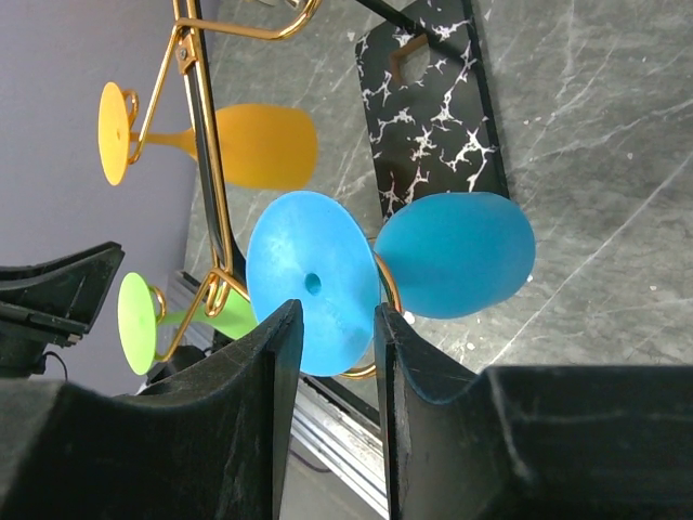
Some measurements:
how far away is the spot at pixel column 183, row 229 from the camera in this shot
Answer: 33.1 in
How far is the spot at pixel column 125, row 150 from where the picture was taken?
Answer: 12.0 in
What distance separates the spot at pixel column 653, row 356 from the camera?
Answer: 13.3 in
